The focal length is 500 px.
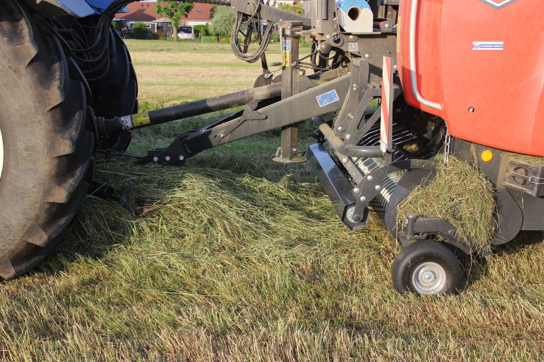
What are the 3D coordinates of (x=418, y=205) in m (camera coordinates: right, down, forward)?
(0.84, 0.14, 2.84)

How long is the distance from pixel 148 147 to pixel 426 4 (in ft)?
11.5

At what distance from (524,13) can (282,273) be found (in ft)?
6.04

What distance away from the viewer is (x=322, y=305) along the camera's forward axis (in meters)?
2.70

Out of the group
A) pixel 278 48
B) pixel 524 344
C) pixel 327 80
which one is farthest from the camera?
pixel 278 48

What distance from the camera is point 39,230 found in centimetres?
250

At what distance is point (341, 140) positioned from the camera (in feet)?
10.3

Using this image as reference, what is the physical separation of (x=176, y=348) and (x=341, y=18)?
7.42ft

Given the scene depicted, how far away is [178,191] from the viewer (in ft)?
11.2

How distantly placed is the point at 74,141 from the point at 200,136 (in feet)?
4.04

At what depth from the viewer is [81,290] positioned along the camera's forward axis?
2.74 meters

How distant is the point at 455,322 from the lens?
2589 millimetres

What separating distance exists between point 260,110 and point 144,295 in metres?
1.44

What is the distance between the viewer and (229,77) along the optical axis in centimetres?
1415

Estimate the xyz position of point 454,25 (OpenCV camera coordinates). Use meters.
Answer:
(0.94, -0.80, 2.58)

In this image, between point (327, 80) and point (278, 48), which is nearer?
point (327, 80)

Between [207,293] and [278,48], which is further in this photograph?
[278,48]

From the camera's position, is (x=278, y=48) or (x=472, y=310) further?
(x=278, y=48)

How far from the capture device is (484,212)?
2773mm

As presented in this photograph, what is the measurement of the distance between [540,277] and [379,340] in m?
1.34

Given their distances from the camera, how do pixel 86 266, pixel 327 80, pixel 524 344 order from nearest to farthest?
1. pixel 524 344
2. pixel 86 266
3. pixel 327 80

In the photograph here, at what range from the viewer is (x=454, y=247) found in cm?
287

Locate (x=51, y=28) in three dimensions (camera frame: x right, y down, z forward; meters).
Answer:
(-1.15, -0.80, 2.60)
